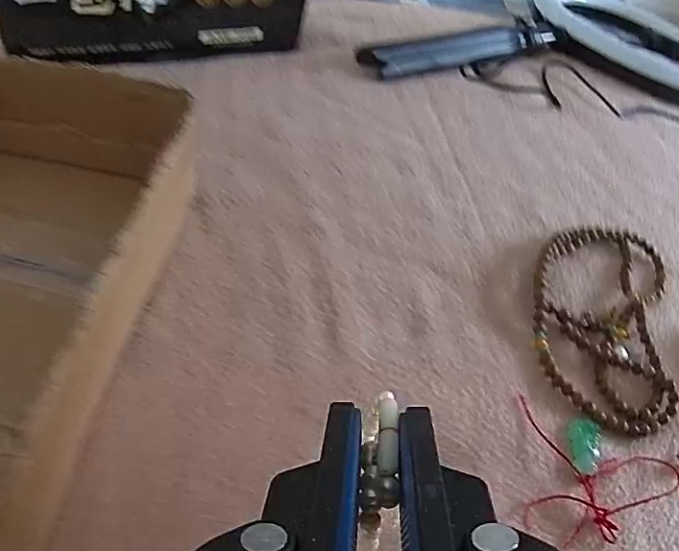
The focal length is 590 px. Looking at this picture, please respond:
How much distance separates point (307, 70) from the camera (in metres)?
0.424

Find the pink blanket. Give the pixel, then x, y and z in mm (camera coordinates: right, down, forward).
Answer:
(335, 242), at (-2, -17, 307)

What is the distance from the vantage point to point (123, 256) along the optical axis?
20.6 centimetres

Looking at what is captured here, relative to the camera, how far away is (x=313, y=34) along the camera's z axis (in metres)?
0.464

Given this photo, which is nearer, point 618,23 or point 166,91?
point 166,91

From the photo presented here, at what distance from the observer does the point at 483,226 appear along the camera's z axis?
0.332 metres

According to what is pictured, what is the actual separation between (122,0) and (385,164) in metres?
0.223

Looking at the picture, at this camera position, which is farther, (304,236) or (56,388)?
(304,236)

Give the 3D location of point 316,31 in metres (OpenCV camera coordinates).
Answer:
(-0.021, -0.204, 0.466)

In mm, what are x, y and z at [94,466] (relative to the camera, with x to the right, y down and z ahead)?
(-96, 74, 208)

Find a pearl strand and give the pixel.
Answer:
[383,425]

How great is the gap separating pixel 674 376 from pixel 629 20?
559 mm

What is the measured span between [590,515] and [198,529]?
6.23 inches

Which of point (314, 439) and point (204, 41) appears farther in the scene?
point (204, 41)

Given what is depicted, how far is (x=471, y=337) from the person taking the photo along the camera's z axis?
10.89 inches

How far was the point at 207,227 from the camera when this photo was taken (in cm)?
30.2

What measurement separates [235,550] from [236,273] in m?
0.215

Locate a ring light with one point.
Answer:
[632,45]

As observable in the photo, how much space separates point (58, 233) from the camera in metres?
0.278

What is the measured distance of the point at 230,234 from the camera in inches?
11.84

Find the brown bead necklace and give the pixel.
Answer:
[606, 328]
